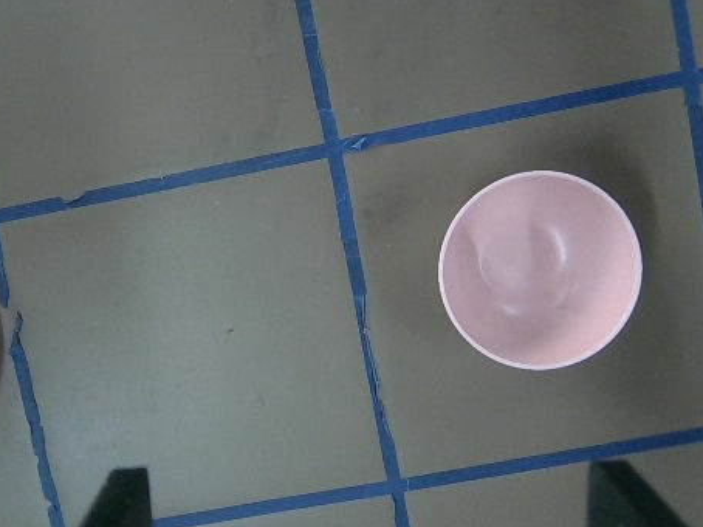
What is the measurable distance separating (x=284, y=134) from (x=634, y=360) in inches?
10.83

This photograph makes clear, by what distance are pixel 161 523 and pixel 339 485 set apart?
0.127 meters

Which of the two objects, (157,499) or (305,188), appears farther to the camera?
(157,499)

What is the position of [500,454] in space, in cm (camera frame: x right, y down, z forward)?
(10.0, 12.9, 50.0)

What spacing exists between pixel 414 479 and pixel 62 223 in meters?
0.294

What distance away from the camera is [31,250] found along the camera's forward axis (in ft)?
1.557

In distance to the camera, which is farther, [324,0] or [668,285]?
[668,285]

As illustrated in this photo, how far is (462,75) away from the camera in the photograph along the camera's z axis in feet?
1.512

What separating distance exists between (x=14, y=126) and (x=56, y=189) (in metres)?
0.050

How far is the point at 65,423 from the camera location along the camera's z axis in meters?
0.493

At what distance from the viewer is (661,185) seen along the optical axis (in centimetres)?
47.3

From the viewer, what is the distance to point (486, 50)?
45.9 cm

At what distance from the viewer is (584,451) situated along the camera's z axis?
500mm

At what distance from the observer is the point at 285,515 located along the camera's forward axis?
50.5cm

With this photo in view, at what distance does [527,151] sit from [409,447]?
8.37 inches

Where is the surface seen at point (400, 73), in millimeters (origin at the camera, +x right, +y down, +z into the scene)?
(31, -122, 460)

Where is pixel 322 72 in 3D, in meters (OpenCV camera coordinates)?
(-0.019, -0.124, 0.459)

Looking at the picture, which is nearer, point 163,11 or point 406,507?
point 163,11

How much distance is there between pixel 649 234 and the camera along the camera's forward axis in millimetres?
478

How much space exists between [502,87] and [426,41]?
0.057 meters

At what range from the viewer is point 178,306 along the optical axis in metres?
0.481
